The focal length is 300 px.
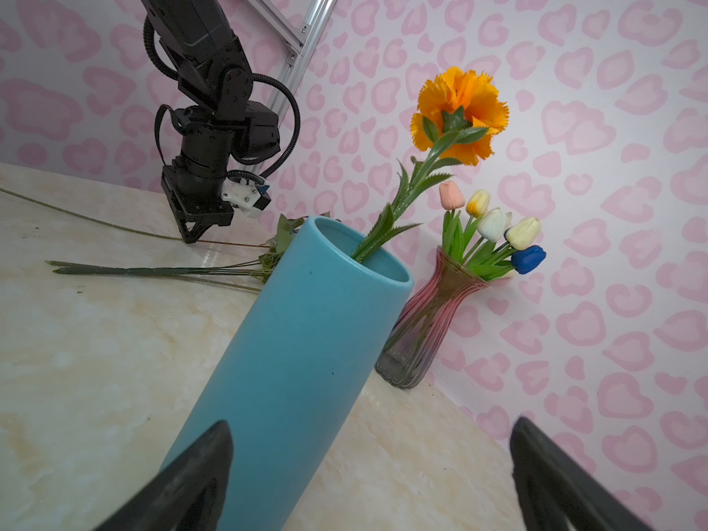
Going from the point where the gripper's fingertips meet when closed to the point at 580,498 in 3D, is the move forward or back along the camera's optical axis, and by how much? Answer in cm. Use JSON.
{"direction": "back", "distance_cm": 3.3}

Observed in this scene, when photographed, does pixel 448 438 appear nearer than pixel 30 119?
Yes

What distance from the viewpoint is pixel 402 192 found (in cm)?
20.8

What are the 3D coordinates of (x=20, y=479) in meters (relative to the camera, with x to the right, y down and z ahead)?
(-0.201, 0.121, 0.189)

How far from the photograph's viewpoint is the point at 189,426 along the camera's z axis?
18.8 centimetres

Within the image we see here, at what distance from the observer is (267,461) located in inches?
6.59

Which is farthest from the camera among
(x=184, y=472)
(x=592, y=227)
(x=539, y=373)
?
(x=539, y=373)

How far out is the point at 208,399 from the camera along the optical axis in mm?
180

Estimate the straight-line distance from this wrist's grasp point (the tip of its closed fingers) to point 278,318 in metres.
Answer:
0.079

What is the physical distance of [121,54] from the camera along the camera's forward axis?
519mm

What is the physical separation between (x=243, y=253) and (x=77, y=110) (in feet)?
1.105

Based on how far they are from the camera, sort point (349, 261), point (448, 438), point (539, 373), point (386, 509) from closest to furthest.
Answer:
point (349, 261) → point (386, 509) → point (448, 438) → point (539, 373)

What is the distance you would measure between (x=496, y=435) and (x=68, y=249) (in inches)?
27.63

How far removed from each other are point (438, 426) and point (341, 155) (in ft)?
1.831

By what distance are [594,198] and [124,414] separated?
2.207ft

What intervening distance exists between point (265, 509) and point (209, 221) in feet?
1.165

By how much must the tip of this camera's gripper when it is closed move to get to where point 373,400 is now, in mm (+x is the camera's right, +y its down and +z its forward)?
(25, 132, 335)

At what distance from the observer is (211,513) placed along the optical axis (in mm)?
84

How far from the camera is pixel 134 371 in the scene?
281mm

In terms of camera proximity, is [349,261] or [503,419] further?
[503,419]

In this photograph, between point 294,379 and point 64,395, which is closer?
point 294,379

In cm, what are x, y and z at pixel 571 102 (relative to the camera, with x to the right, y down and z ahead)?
(37.9, -26.6, 49.9)

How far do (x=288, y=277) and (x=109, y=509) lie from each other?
0.191 metres

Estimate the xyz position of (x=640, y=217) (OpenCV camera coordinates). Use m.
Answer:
(0.463, -0.073, 0.454)

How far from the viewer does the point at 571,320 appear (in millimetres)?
494

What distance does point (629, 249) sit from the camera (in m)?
0.459

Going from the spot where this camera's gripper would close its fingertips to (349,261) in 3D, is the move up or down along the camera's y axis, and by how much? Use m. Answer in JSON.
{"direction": "up", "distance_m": 0.053}
